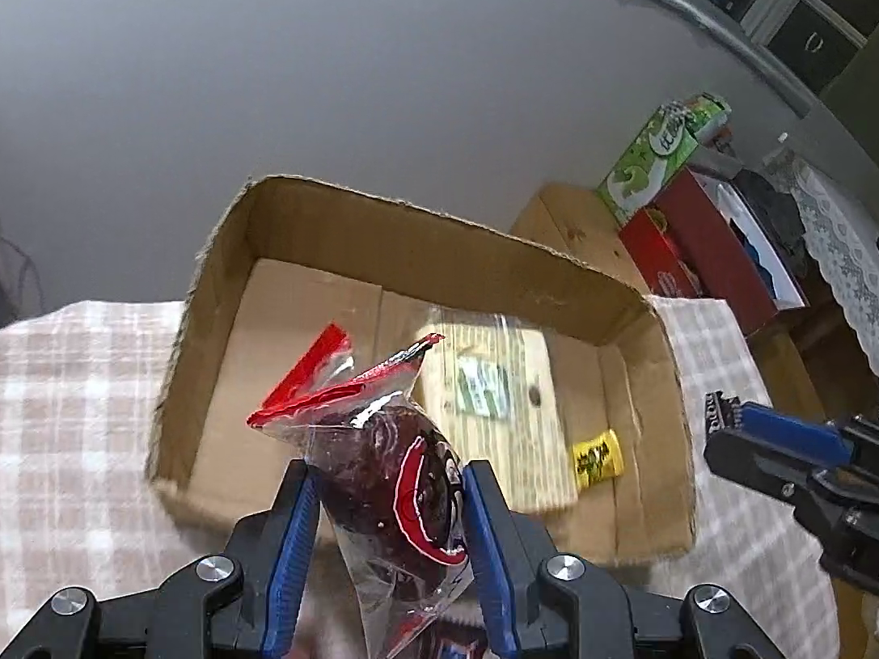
Question: How far into the scene is the cardboard box seen at (298, 255), counting from the camera? Use centimeters. Roughly is fine. Format: JSON
Answer: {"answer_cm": 28}

Question: What distance separates the dark round snack seen at (392, 478) from the camera? Use centimeters. Roughly is fine. Format: JSON
Answer: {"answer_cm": 11}

Question: Determine whether the dark round snack seen at (392, 478) is wider than 1.8cm. Format: JSON
Answer: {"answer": true}

Question: Using depth, how far is the dark round snack seen at (392, 478) from the cardboard box seen at (298, 255)? Use centimeters. Roughly is fine. Format: JSON
Answer: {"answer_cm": 20}

